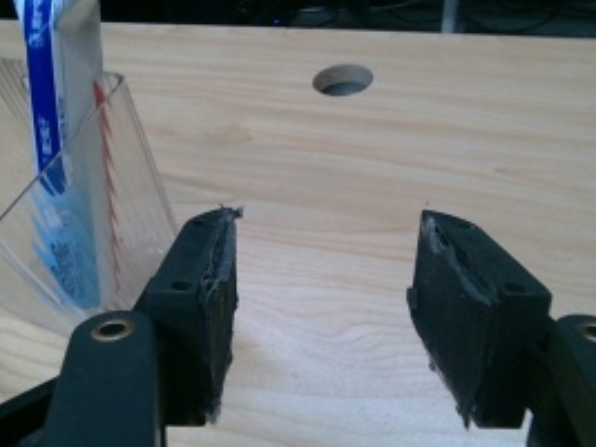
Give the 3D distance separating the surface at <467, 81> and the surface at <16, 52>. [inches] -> 19.1 inches
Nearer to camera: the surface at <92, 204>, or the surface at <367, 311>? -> the surface at <92, 204>
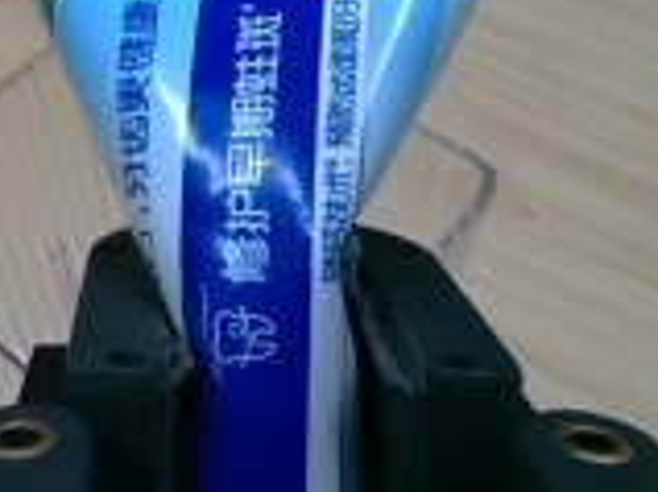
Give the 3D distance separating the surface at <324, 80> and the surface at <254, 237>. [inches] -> 0.6 inches
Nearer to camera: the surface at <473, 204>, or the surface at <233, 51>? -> the surface at <233, 51>
